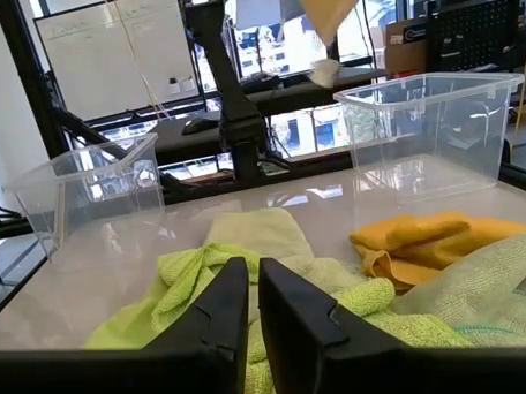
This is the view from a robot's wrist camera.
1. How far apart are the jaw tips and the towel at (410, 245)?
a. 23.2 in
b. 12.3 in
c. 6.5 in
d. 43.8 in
b.
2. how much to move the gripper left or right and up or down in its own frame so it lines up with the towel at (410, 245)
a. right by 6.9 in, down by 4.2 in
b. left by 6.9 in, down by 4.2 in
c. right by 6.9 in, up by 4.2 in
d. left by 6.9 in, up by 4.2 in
a.
